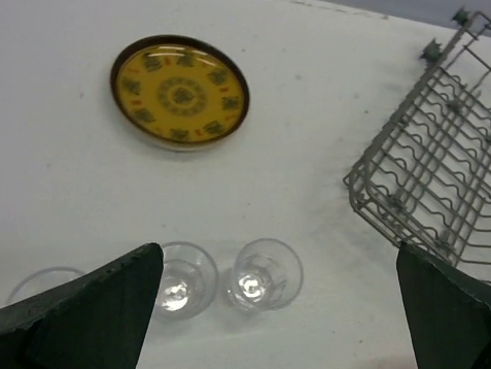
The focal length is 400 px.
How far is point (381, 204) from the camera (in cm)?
46.1
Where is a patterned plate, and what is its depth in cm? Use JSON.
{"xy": [175, 86], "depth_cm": 45.6}
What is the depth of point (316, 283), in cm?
44.0
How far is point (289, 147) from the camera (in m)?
0.50
